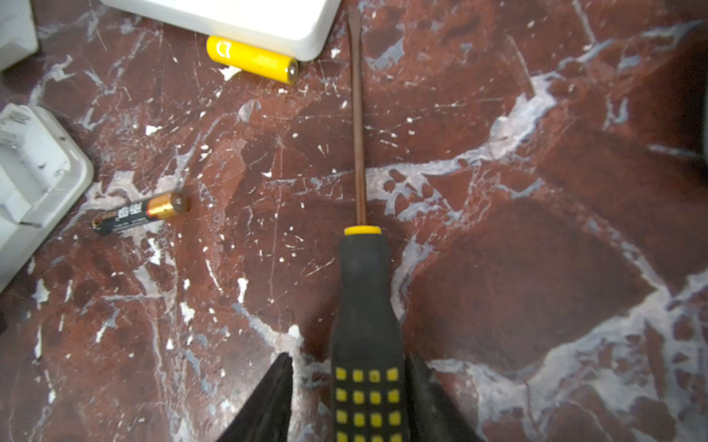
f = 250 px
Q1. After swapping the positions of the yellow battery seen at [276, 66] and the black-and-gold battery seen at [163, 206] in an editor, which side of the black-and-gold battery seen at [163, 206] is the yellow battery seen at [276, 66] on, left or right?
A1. Left

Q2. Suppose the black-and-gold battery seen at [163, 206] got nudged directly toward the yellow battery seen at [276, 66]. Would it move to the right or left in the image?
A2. Right

